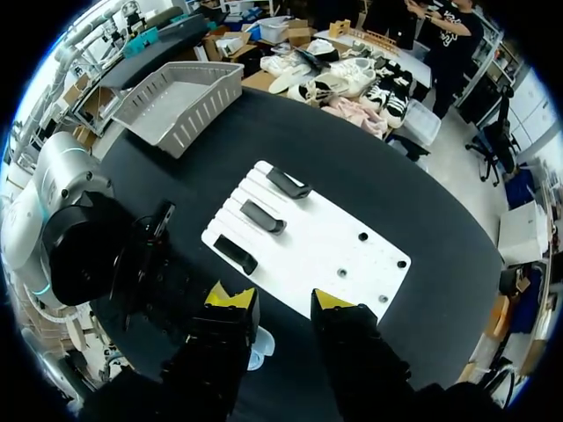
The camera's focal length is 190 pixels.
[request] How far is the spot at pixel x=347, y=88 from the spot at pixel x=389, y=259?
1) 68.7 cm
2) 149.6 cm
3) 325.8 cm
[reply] 1)
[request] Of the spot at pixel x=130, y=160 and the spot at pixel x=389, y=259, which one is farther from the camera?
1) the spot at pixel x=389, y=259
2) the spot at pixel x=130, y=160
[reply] 2)
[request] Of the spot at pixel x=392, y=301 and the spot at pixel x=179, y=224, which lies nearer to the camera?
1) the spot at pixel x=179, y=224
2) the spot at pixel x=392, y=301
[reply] 2)
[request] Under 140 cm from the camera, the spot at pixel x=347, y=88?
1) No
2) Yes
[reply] 2)
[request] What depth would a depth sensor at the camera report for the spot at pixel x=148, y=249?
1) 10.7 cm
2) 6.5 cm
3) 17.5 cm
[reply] 1)
